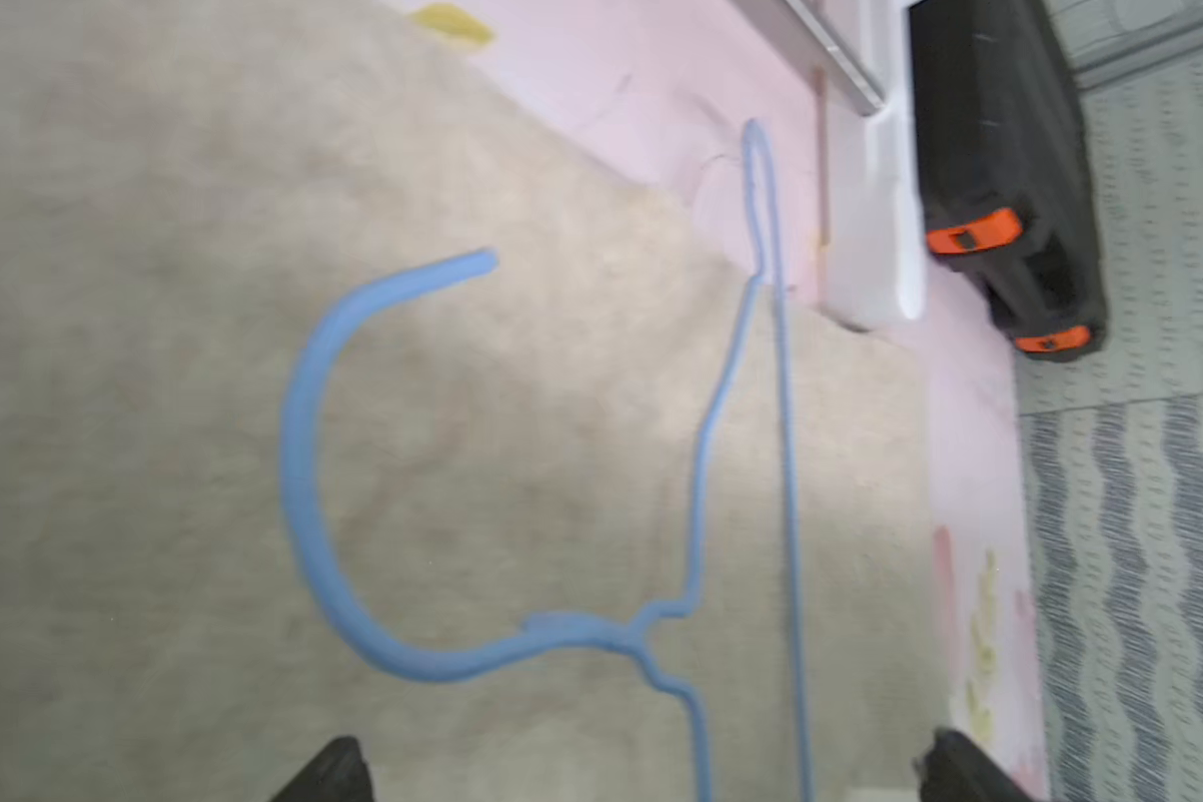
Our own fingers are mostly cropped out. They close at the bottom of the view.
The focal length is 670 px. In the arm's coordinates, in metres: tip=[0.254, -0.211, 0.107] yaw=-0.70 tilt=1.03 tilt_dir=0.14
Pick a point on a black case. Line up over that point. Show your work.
Black case: pixel (996, 97)
Spot straight below the gripper: (402, 702)
Error right in the image ≈ 0.341 m
Error up in the image ≈ 0.285 m
Image right, in the arm's axes = (cos(yaw), sin(yaw)) = (cos(-0.70), sin(-0.70)) = (0.765, -0.644)
Image up, in the arm's axes = (-sin(yaw), cos(yaw)) = (0.644, 0.765)
Move = error right × image right + error up × image up = 0.341 × (0.765, -0.644) + 0.285 × (0.644, 0.765) = (0.444, -0.002) m
Target = tip + move = (0.254, -0.211) + (0.444, -0.002) = (0.698, -0.213) m
Length of the move = √(0.444² + (-0.002)²) = 0.444 m
Lined up before the move (within 0.02 m)? 0.444 ≥ 0.02, so no
